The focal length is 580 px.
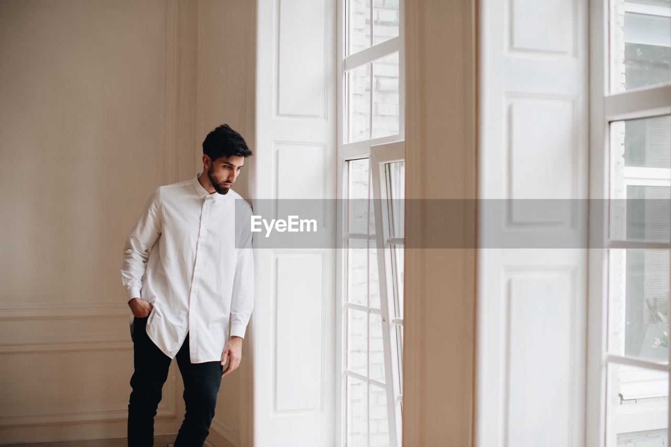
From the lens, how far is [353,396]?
329 centimetres

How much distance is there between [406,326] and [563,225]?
697 millimetres

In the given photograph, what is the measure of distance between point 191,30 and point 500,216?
2.96 m

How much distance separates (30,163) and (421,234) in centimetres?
293

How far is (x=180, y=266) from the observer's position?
9.15 ft

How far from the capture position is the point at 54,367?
3908 millimetres

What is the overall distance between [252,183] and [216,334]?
2.90 ft

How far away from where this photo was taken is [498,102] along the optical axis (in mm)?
2000

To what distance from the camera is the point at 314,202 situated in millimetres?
3309

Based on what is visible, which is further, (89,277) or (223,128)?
(89,277)

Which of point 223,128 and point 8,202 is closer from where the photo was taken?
point 223,128

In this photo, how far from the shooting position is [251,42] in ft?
10.7

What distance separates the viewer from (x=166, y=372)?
2850 mm

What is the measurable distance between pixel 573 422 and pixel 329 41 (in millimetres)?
2335

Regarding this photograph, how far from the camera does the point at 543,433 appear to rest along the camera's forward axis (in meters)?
2.04

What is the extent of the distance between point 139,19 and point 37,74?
0.77 metres

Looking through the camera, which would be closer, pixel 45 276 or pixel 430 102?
pixel 430 102

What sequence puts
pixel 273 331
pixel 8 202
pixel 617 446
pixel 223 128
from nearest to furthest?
pixel 617 446
pixel 223 128
pixel 273 331
pixel 8 202

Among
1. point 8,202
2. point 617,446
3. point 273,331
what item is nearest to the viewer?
point 617,446

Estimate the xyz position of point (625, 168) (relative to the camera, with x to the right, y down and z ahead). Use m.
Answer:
(1.00, -0.19, 2.01)

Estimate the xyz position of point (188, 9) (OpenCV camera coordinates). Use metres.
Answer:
(-1.03, -1.51, 4.11)

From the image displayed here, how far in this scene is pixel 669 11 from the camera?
6.22 feet

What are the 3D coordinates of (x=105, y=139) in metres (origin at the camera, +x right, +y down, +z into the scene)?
(-1.58, -0.57, 4.00)
